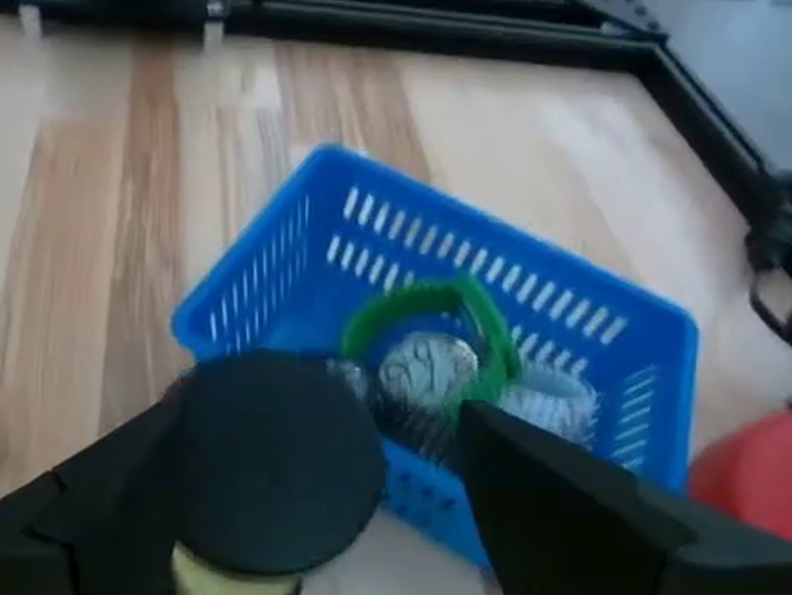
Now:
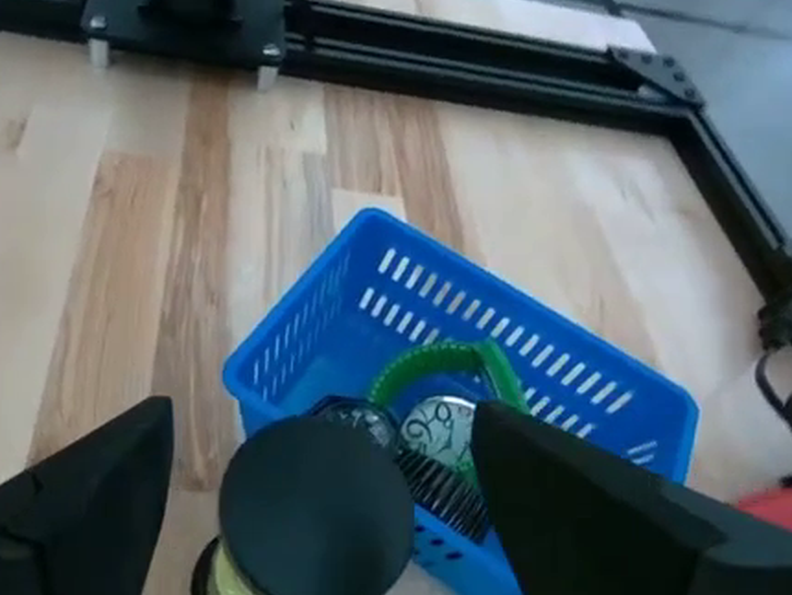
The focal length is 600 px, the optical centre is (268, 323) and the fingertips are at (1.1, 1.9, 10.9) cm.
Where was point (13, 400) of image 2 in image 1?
out of view
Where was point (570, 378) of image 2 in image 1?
[558, 310]
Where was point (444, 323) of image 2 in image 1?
[418, 264]
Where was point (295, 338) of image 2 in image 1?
[256, 289]
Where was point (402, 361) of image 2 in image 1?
[375, 307]
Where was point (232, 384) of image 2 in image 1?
[185, 336]
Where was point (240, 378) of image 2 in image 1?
[193, 330]
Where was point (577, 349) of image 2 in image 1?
[564, 276]
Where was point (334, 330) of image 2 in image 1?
[302, 284]
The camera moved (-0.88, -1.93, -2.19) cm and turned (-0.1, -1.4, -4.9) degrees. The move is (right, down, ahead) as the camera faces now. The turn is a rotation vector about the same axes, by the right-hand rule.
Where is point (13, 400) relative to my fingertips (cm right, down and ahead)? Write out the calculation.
Match in image 1: out of view, so can't triangulate
Estimated depth ~ 24.1 cm
Right of the camera = (x - centre x) * depth / focal length = (13 - 268) * 24.1 / 600 = -10.2 cm
Down from the camera = (y - centre y) * depth / focal length = (400 - 323) * 24.1 / 600 = 3.1 cm
Offset = (right, down, depth) - fingertips = (-10.2, 3.1, 24.1) - (1.1, 1.9, 10.9) = (-11.3, 1.2, 13.2) cm
Between the fingers? no
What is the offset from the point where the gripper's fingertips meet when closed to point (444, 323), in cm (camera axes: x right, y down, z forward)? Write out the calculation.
Match in image 1: (418, 264)
Lens distortion: small
With the camera's turn undone = (418, 264) rotated by (0.1, 1.4, 4.9) degrees = (438, 276)
Shift in y = 276 - 323 = -47 px
Pixels from centre = 276 - 323 = -47 px
Depth = (focal length * move down - pixels from centre * move ahead) / shift = (600 * (-1.93) - (-47) * (-2.19)) / (-47) = (-1158 - 102.93) / (-47) = -1260.93 / (-47) = 26.8 cm
Right of the camera = (x - centre x) * depth / focal length = (444 - 268) * 26.8 / 600 = 7.9 cm
Down from the camera = (y - centre y) * depth / focal length = (323 - 323) * 26.8 / 600 = 0.0 cm
Offset = (right, down, depth) - fingertips = (7.9, 0.0, 26.8) - (1.1, 1.9, 10.9) = (6.8, -1.9, 15.9) cm
Between the fingers? no
